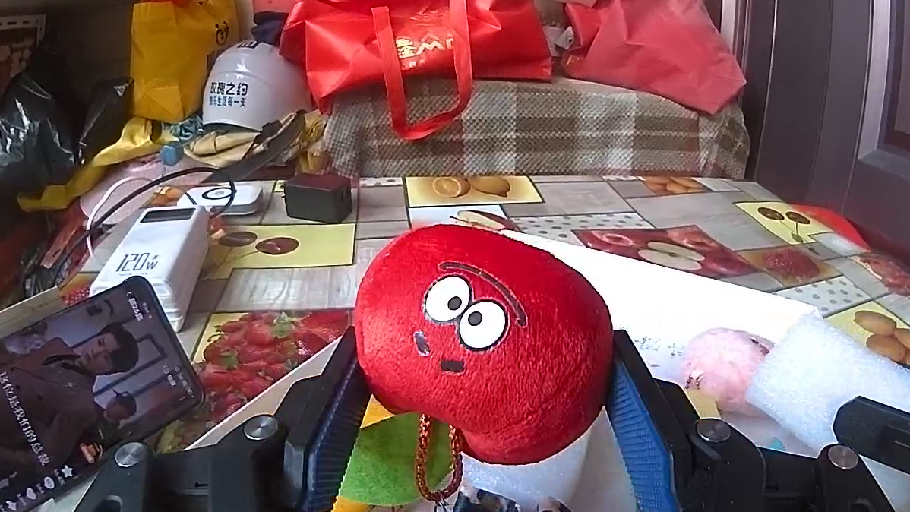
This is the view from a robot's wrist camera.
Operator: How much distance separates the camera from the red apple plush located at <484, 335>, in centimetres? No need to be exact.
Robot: Roughly 9 centimetres.
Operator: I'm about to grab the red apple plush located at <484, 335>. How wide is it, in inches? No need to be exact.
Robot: Roughly 2 inches.
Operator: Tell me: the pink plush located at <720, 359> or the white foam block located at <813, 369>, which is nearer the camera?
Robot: The white foam block.
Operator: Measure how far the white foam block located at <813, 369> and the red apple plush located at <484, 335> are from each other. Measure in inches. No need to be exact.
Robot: Roughly 5 inches.
